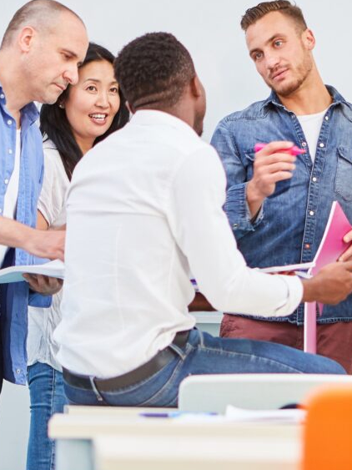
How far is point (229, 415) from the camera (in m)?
4.385
